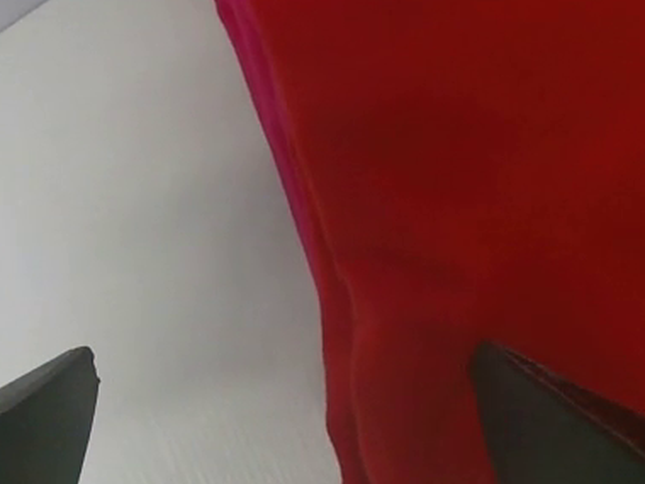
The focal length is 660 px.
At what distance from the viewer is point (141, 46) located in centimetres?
22.2

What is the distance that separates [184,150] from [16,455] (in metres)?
0.134

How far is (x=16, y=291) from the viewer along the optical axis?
236 millimetres

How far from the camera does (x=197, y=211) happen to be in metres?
0.219

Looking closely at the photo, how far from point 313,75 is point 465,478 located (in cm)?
9.7

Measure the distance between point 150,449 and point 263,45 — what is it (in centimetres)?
14.7

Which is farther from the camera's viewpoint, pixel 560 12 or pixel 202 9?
pixel 202 9

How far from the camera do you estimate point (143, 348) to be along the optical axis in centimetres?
22.6

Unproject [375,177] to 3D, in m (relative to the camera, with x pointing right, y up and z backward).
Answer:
(0.012, 0.014, -0.147)

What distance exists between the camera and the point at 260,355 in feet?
0.710

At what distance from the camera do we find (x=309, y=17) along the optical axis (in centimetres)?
14.8

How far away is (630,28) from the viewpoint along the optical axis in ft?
0.438

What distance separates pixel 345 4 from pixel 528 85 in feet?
0.139

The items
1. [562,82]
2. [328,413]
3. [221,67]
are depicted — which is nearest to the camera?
[562,82]

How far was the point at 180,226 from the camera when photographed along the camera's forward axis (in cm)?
22.1

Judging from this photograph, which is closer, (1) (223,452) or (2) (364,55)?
(2) (364,55)

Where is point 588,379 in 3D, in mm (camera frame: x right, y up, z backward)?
(55, -28, -137)

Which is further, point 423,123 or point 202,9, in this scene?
point 202,9

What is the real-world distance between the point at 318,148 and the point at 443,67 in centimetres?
3.2

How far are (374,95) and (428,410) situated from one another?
0.070 m

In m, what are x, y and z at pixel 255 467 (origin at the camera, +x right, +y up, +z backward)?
(-0.023, -0.076, -0.218)

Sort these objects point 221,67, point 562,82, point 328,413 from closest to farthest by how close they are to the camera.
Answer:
1. point 562,82
2. point 328,413
3. point 221,67

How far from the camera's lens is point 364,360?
0.150 meters
